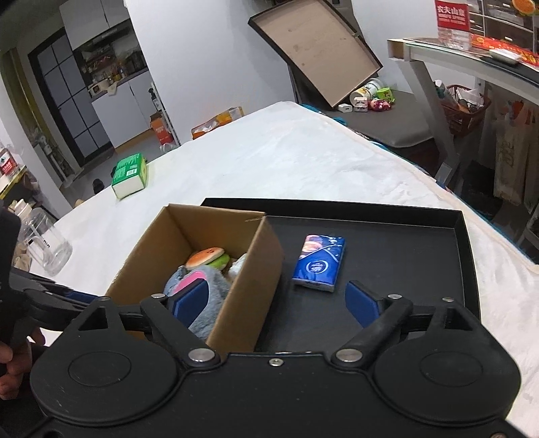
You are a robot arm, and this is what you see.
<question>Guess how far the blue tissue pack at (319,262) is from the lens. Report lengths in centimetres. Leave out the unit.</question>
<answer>27.2</answer>
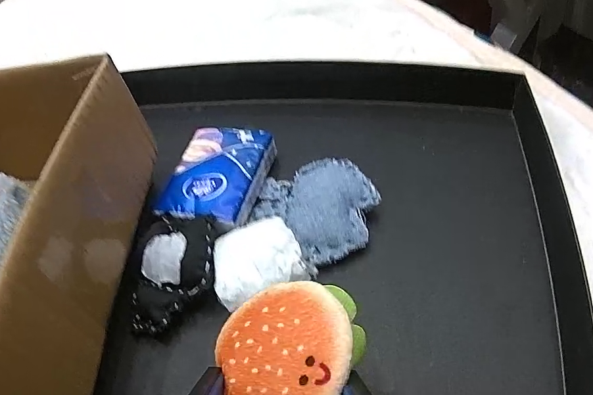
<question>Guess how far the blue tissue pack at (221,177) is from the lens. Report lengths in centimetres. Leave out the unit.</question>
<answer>25.0</answer>
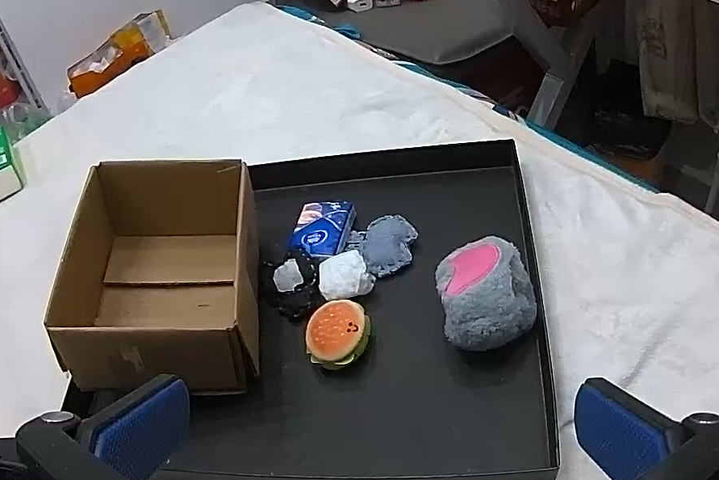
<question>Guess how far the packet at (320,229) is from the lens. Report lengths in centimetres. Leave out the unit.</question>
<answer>52.4</answer>
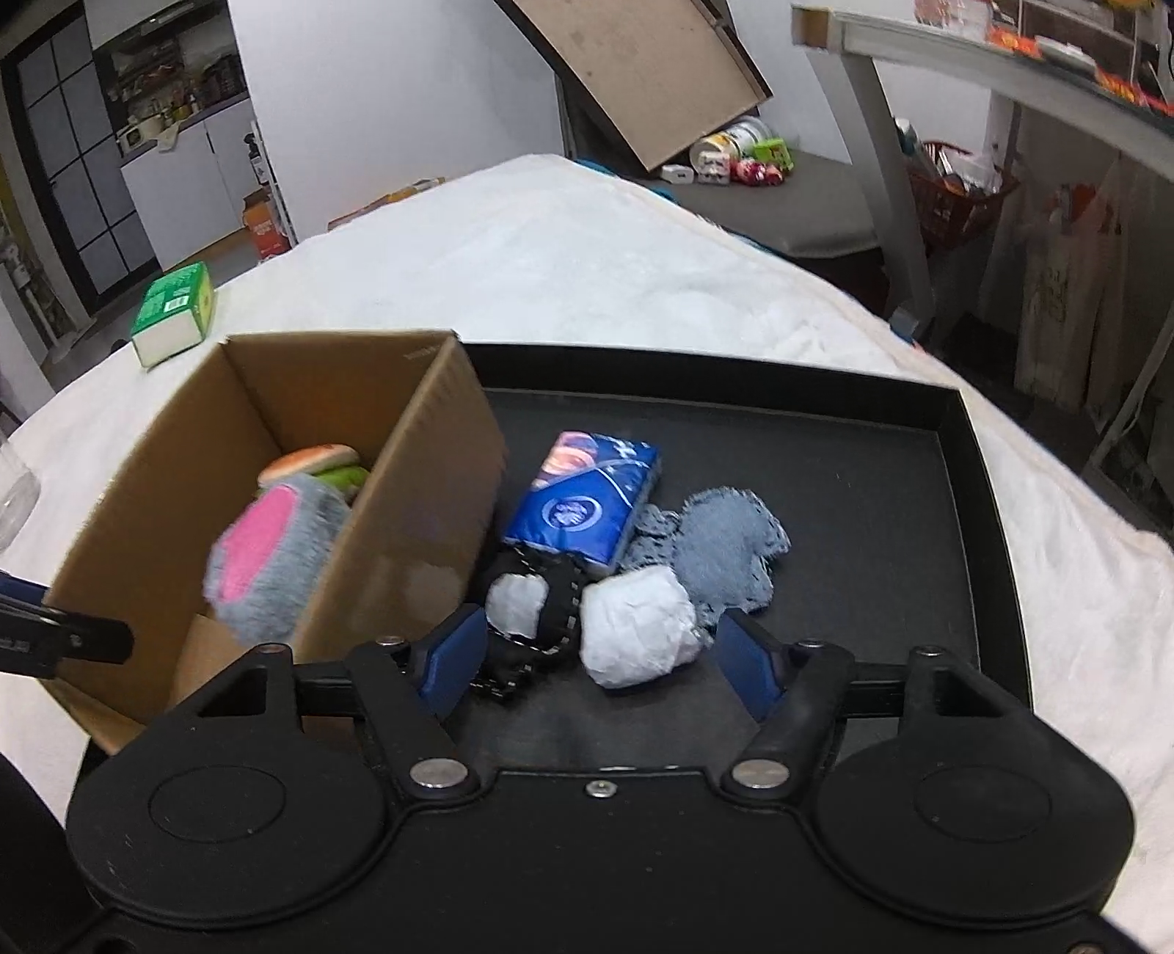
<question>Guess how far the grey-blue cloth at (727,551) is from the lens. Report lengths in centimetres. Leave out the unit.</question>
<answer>20.7</answer>
